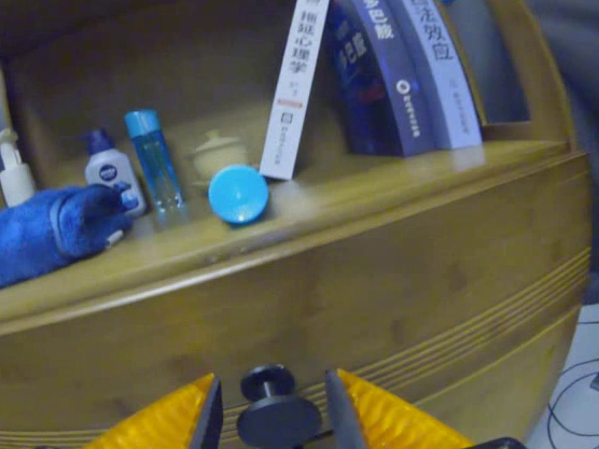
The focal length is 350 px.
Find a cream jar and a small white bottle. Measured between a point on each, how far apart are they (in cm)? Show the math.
Cream jar: pixel (218, 155), depth ≈ 38.0 cm
Small white bottle: pixel (110, 166), depth ≈ 39.7 cm
Gap across the image ≈ 14.1 cm
Depth gap = 39.7 - 38.0 = 1.7 cm
Total distance = √(gap across the image² + depth gap²) = √(14.1² + 1.7²) = 14.2 cm
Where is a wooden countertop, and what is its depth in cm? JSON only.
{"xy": [351, 204], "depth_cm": 17.4}
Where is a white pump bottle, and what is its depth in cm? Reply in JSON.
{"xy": [13, 166], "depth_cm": 34.6}
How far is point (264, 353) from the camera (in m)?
0.166
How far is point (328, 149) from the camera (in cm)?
48.5
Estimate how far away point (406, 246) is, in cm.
17.1
